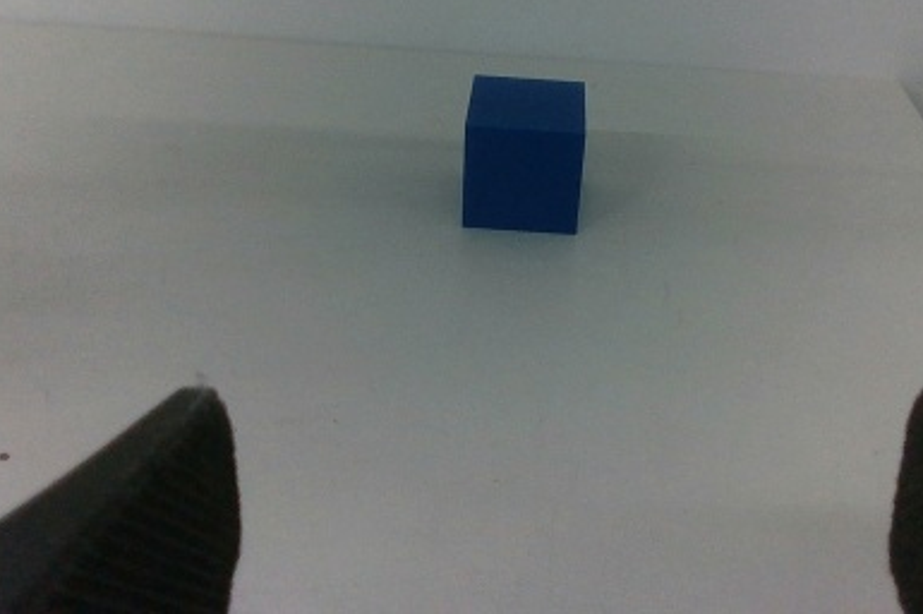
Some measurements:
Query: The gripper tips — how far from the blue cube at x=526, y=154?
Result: 341 mm
